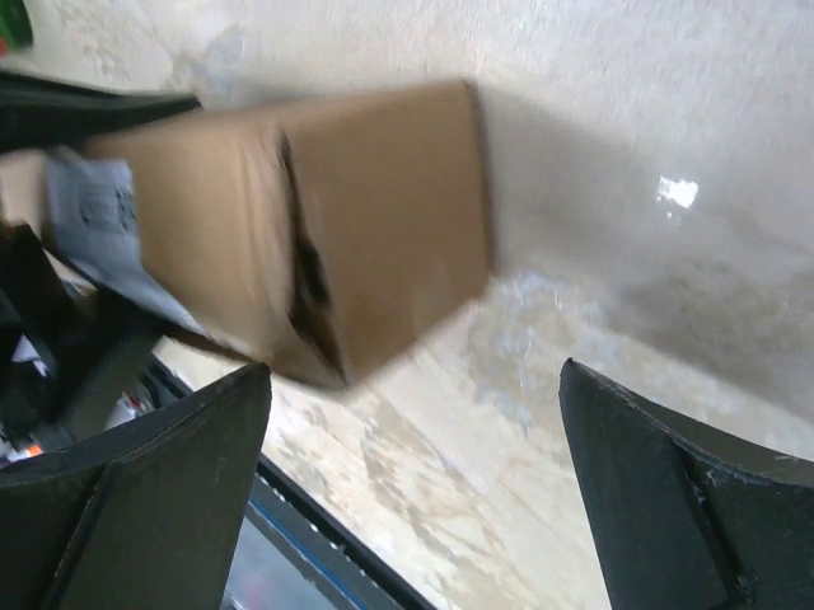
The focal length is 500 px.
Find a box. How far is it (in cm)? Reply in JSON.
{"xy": [314, 229], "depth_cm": 11.3}
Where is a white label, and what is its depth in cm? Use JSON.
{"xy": [92, 206], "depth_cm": 16.9}
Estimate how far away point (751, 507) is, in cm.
6.4
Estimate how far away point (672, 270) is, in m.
0.141
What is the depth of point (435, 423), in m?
0.250
